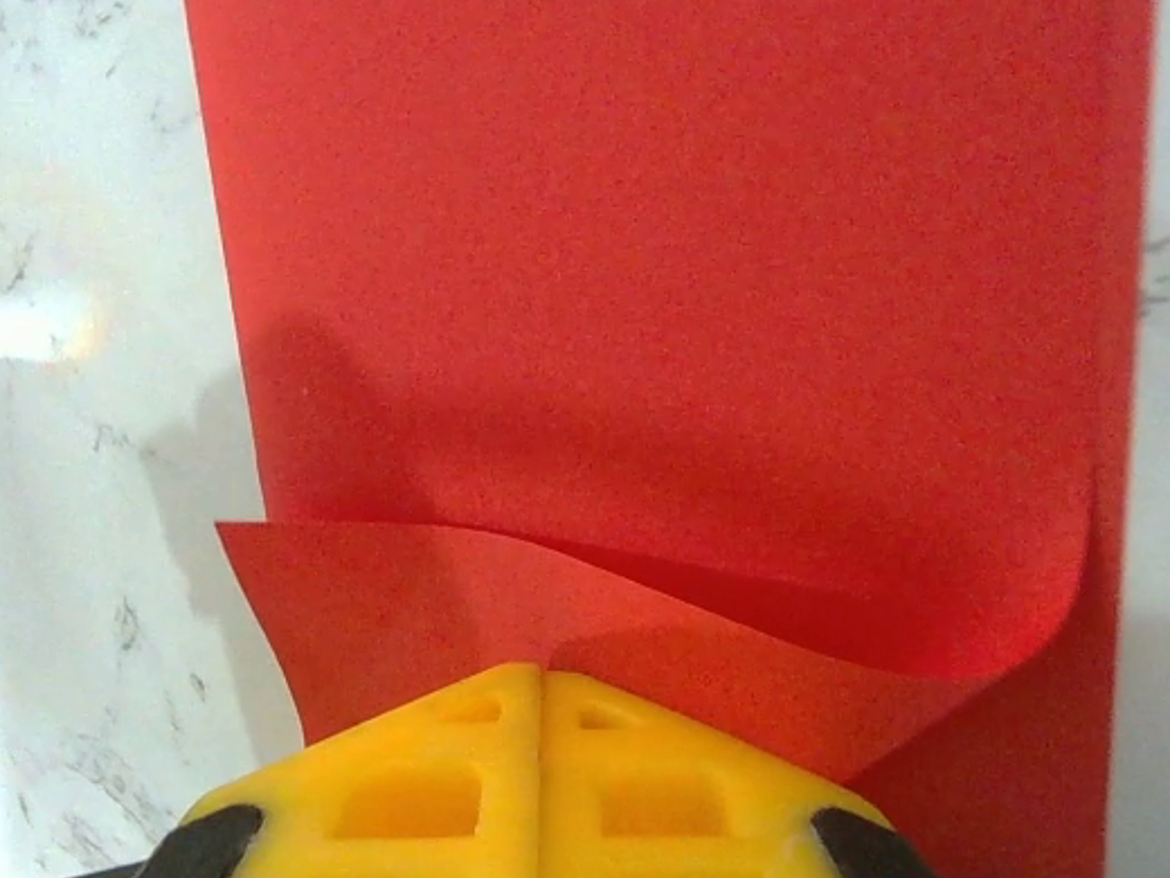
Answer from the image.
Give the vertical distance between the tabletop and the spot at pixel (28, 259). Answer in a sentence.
Its height is 0.0 centimetres.
